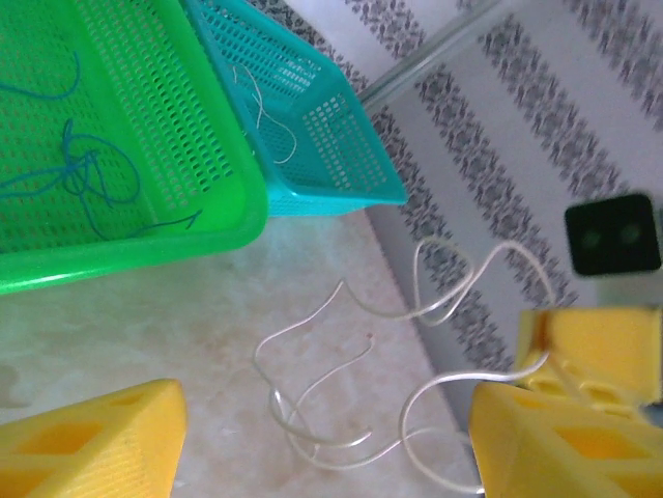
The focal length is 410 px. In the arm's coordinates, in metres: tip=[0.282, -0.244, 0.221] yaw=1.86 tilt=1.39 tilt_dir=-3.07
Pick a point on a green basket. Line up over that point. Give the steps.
Green basket: at (148, 95)
Going straight down, the gripper lands: below the image
Gap right in the image ~ -0.062 m
Gap up in the image ~ 0.304 m
Image right, in the arm's axes = (cos(yaw), sin(yaw)) = (cos(1.86), sin(1.86)) = (-0.285, 0.958)
Image up, in the arm's axes = (-sin(yaw), cos(yaw)) = (-0.958, -0.285)
Move = gap right * image right + gap up * image up = -0.062 * (-0.285, 0.958) + 0.304 * (-0.958, -0.285) = (-0.274, -0.146) m
Target = tip + move = (0.282, -0.244) + (-0.274, -0.146) = (0.008, -0.390) m
Length of the move = sqrt((-0.274)**2 + (-0.146)**2) = 0.310 m
Lined up to begin with (within 0.02 m)? 0.310 >= 0.02, so no
